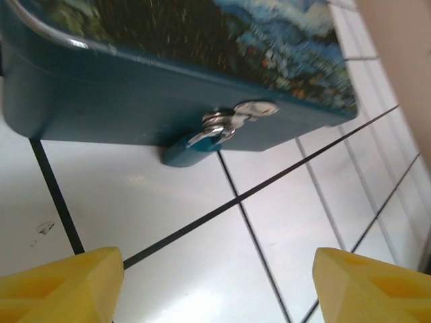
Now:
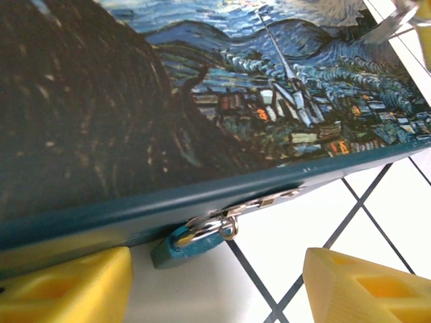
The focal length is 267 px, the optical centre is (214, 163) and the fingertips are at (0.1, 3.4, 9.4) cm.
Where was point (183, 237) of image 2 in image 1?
[196, 135]
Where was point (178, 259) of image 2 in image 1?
[188, 152]
